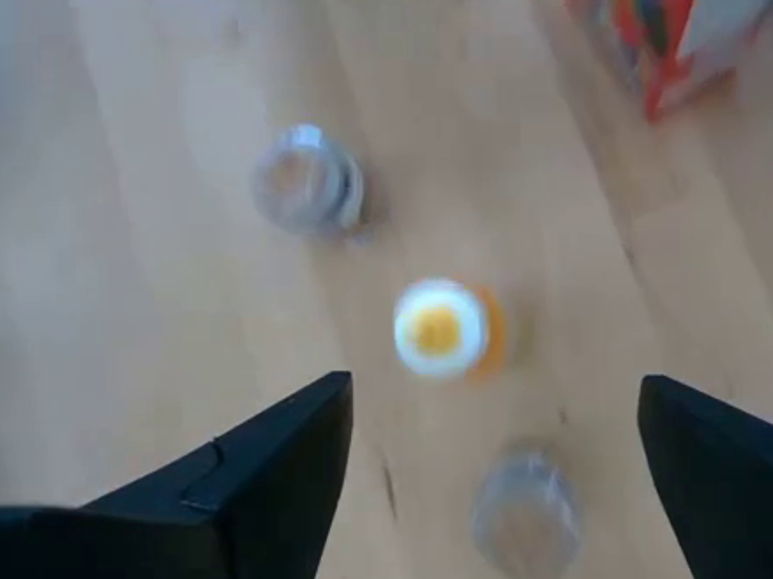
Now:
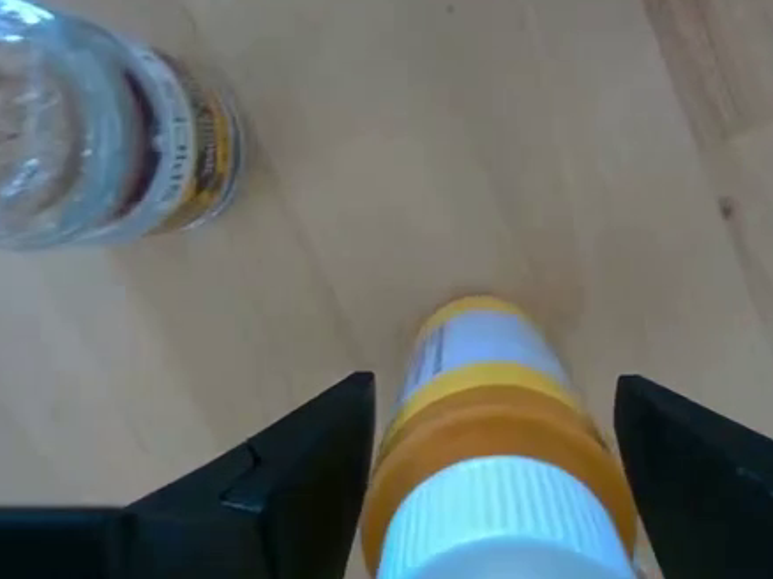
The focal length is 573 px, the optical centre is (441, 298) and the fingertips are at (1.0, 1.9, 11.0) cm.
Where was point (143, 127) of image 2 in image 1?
[344, 187]
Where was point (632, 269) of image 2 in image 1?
[575, 284]
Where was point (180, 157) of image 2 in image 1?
[355, 202]
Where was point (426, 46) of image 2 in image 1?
[475, 165]
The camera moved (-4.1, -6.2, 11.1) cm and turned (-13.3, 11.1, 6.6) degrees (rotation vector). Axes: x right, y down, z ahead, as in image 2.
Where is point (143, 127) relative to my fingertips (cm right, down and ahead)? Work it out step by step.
In image 1: (344, 187)
Lens distortion: small
Corrected for the turn = (344, 187) rotated by (13.3, -11.1, -6.6) degrees = (189, 49)
Parallax in y = 49 - 127 = -78 px
Pixels from centre = 49 - 298 = -249 px
Depth = (focal length * move down - pixels from centre * move ahead) / parallax = (573 * (-6.2) - (-249) * 11.1) / (-78) = (-3552.6 - (-2763.9)) / (-78) = -788.7 / (-78) = 10.1 cm
Right of the camera = (x - centre x) * depth / focal length = (143 - 441) * 10.1 / 573 = -5.3 cm
Down from the camera = (y - centre y) * depth / focal length = (127 - 298) * 10.1 / 573 = -3.0 cm
From the fingertips = (right, down, depth) - fingertips = (-5.3, -3.0, 10.1) - (1.0, 1.9, 11.0) = (-6.3, -4.9, -0.9) cm
Is that point where the fingertips would close? no
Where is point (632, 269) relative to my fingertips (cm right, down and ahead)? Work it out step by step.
In image 1: (575, 284)
Lens distortion: small
Corrected for the turn = (575, 284) rotated by (13.3, -11.1, -6.6) degrees = (454, 140)
Parallax in x = 454 - 632 = -178 px
Pixels from centre = 454 - 441 = 13 px
Depth = (focal length * move right - pixels from centre * move ahead) / parallax = (573 * (-4.1) - 13 * 11.1) / (-178) = (-2349.3 - 144.3) / (-178) = -2493.6 / (-178) = 14.0 cm
Right of the camera = (x - centre x) * depth / focal length = (632 - 441) * 14.0 / 573 = 4.7 cm
Down from the camera = (y - centre y) * depth / focal length = (269 - 298) * 14.0 / 573 = -0.7 cm
From the fingertips = (right, down, depth) - fingertips = (4.7, -0.7, 14.0) - (1.0, 1.9, 11.0) = (3.7, -2.6, 3.0) cm
Is that point where the fingertips would close? no
